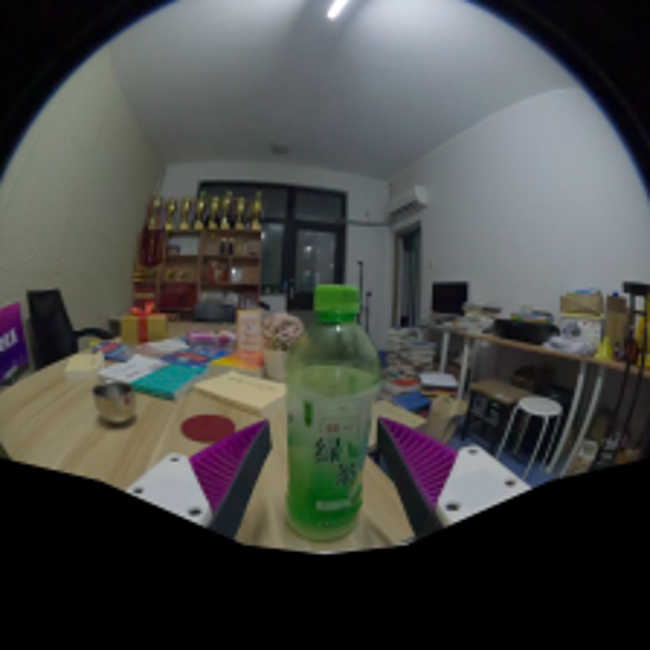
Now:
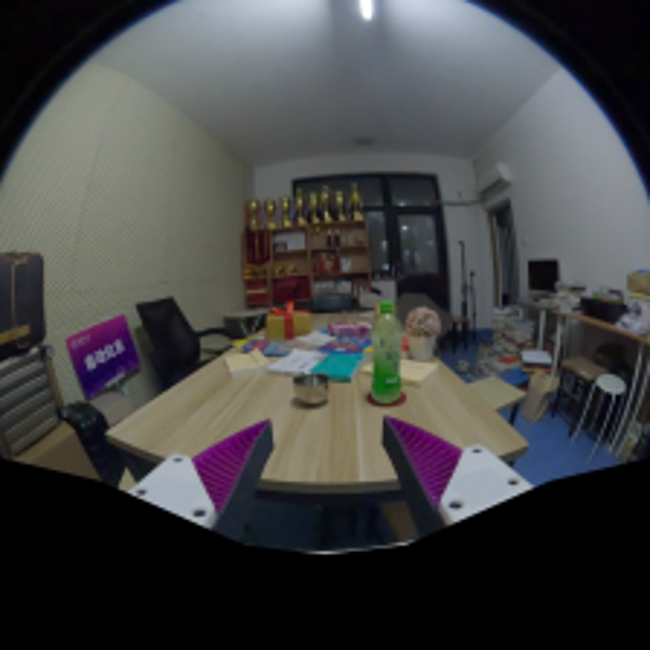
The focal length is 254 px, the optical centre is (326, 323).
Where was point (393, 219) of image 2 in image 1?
[292, 232]
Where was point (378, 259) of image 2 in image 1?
[271, 273]
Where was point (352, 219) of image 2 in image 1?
[250, 228]
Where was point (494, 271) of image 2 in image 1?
[393, 293]
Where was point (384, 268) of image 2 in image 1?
[276, 282]
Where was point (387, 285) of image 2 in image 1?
[276, 300]
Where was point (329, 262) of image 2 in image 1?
[219, 271]
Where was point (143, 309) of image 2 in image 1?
[32, 298]
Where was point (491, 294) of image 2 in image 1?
[388, 315]
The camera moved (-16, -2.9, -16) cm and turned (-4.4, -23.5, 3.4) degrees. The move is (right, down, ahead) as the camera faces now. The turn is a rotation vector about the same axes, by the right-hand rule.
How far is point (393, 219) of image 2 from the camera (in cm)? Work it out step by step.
Match in image 1: (292, 232)
Lens distortion: too large to triangulate
Depth ~ 353.9 cm
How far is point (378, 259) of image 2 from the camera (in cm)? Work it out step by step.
Match in image 1: (271, 273)
Lens distortion: small
With the camera's turn undone = (271, 273) rotated by (4.4, 23.5, -3.4) degrees = (373, 253)
Disparity in y = 253 - 259 = -6 px, too small to triangulate
Depth ~ 366.3 cm
